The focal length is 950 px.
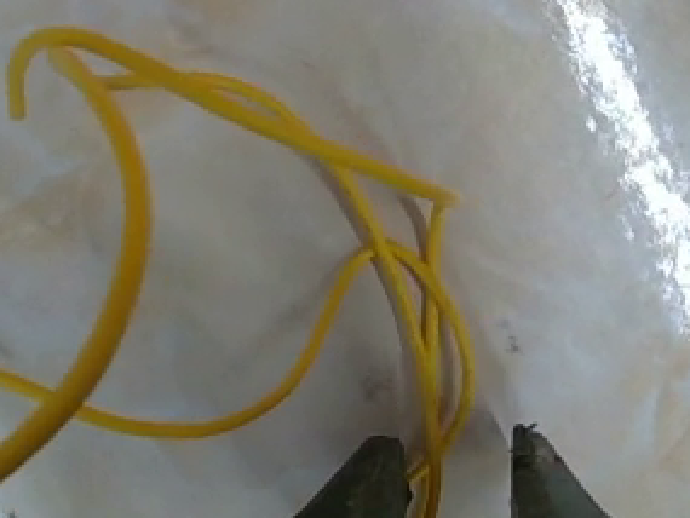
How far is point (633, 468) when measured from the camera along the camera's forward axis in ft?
0.509

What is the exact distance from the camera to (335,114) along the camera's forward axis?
0.143m

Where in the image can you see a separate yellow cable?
(131, 214)

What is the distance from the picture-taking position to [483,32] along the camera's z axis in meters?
0.143

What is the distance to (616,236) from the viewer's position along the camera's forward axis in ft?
0.489

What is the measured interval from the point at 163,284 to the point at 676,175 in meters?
0.082

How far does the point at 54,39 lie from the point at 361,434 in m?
0.073

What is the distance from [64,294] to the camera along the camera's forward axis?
143 millimetres

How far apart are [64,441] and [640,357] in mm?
92

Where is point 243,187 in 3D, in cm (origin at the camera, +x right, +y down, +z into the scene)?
(-1.5, -1.0, 14.3)

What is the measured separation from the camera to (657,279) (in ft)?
0.495

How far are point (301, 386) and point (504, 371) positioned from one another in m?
0.033

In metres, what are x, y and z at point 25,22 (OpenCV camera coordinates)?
(-0.043, -0.032, 0.138)

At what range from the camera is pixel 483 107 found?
0.145 m

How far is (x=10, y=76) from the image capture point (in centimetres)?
13.8
